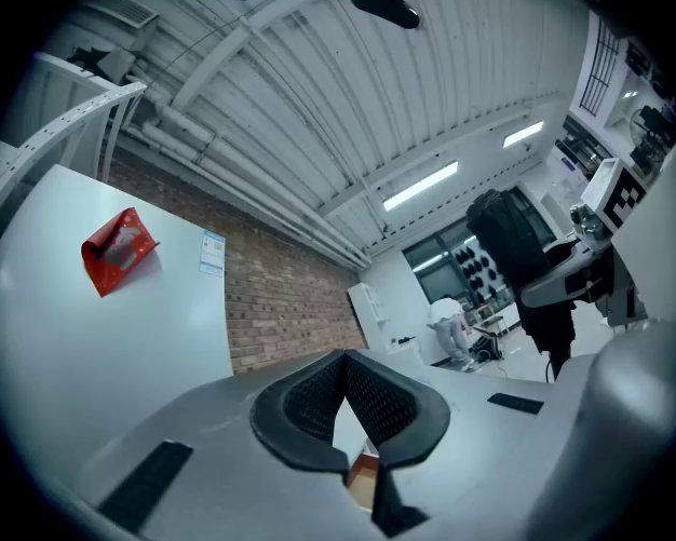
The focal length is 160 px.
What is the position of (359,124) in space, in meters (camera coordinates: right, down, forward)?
(0.208, -1.471, 1.321)

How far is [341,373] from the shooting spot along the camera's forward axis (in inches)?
3.84

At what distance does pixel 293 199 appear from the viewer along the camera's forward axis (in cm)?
146.9

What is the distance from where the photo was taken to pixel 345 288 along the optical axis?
8.669 feet

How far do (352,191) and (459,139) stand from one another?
1562mm

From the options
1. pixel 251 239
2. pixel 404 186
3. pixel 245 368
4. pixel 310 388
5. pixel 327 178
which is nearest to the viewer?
pixel 310 388

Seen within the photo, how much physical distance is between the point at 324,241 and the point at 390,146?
1.51 m

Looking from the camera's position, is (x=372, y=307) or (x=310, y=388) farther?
(x=372, y=307)

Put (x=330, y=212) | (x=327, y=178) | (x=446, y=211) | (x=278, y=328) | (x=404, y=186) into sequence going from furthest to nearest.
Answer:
(x=446, y=211), (x=404, y=186), (x=330, y=212), (x=327, y=178), (x=278, y=328)

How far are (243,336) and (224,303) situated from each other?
721mm

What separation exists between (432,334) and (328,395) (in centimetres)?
325.8

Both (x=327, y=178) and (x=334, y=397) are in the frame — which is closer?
(x=334, y=397)

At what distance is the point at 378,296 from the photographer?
3207 mm

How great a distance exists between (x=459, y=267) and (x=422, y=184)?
205.5 centimetres

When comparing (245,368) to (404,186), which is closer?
(245,368)

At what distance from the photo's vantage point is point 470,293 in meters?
2.69

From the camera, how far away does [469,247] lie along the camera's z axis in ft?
9.47

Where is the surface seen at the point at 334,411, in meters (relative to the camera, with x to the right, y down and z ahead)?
(-0.003, 0.094, 0.089)

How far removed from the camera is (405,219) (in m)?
3.03

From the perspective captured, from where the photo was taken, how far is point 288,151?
4.487ft

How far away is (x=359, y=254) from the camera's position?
9.427 ft

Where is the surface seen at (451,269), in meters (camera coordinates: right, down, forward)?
(2.324, -0.025, 2.944)

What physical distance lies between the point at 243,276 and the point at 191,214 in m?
0.60
